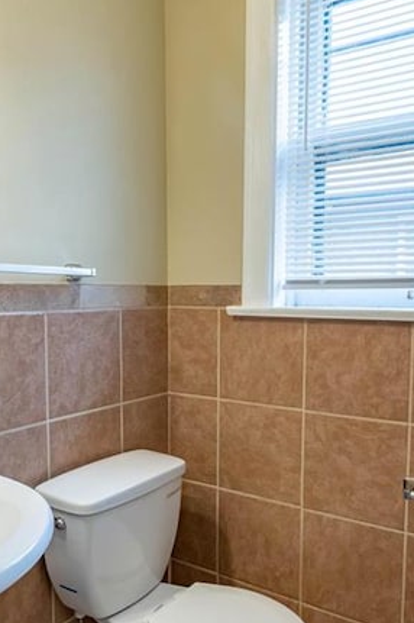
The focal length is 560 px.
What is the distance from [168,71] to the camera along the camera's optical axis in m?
1.84

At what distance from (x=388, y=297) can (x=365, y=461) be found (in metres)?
0.44

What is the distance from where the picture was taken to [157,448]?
1.81 metres

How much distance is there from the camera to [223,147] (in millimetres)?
1736

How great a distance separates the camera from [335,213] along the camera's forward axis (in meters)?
1.62

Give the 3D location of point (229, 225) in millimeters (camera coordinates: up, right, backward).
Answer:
(251, 61, -1732)

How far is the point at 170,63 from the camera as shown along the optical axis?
1.83 meters

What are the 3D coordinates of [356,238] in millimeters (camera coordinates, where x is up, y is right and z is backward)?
(191, 403, -1590)

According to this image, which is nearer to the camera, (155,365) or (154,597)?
(154,597)

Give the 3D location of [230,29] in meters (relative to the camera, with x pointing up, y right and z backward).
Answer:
(0.81, 0.06, -1.71)

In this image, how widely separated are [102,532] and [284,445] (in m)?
0.59

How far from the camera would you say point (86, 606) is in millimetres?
1359

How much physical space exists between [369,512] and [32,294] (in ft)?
3.45

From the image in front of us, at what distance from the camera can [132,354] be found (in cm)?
169

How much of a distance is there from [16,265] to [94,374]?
45 centimetres

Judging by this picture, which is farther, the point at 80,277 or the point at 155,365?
the point at 155,365

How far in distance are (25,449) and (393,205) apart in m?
1.14

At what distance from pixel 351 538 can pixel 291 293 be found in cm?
71

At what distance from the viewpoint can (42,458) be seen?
1401 mm

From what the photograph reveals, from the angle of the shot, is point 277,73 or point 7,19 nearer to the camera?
point 7,19

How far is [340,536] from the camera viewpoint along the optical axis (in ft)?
5.09
